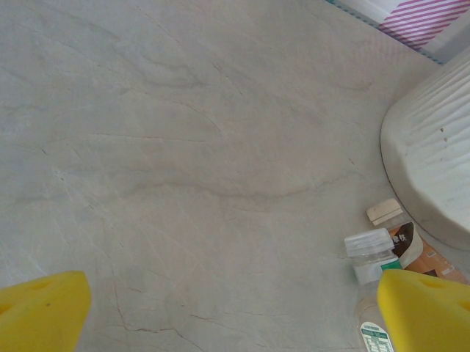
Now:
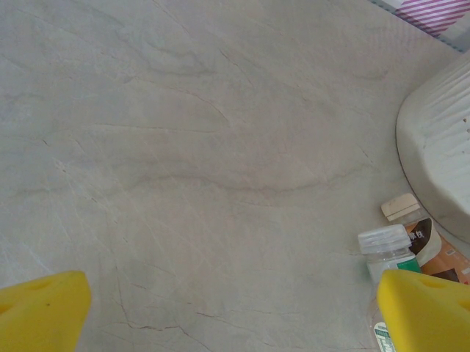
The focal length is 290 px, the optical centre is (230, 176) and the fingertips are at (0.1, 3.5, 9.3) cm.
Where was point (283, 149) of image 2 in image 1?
[273, 157]
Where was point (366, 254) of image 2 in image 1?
[352, 257]
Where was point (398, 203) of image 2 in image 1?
[382, 208]
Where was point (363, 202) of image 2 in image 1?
[349, 207]
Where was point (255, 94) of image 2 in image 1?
[246, 104]
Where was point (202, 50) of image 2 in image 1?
[195, 63]
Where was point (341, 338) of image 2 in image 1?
[330, 338]
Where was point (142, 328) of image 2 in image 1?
[137, 331]
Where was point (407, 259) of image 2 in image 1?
[390, 261]
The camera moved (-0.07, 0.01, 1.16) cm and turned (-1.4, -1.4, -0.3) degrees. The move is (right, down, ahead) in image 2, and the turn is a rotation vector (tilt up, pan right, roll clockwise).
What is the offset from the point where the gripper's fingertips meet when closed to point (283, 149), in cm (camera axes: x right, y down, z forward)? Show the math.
Same point in image 1: (273, 157)
Lens distortion: small
Corrected for the turn = (273, 157) rotated by (1.4, 1.4, 0.3) degrees = (280, 150)
Parallax in x = 280 - 283 = -3 px, too small to triangulate
Depth by eye ~ 28.9 cm
Right of the camera = (x - centre x) * depth / focal length = (283 - 230) * 28.9 / 290 = 5.3 cm
Down from the camera = (y - centre y) * depth / focal length = (149 - 176) * 28.9 / 290 = -2.7 cm
Offset = (right, down, depth) - fingertips = (5.3, -2.7, 28.9) - (0.1, 3.5, 9.3) = (5.2, -6.2, 19.6) cm
Between the fingers? no
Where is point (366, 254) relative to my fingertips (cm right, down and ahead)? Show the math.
Same point in image 1: (352, 257)
Lens distortion: small
Corrected for the turn = (352, 257) rotated by (1.4, 1.4, 0.3) degrees = (359, 251)
Parallax in x = 359 - 366 = -7 px, too small to triangulate
Depth by eye ~ 25.8 cm
Right of the camera = (x - centre x) * depth / focal length = (366 - 230) * 25.8 / 290 = 12.1 cm
Down from the camera = (y - centre y) * depth / focal length = (254 - 176) * 25.8 / 290 = 6.9 cm
Offset = (right, down, depth) - fingertips = (12.1, 6.9, 25.8) - (0.1, 3.5, 9.3) = (12.0, 3.4, 16.5) cm
Between the fingers? no
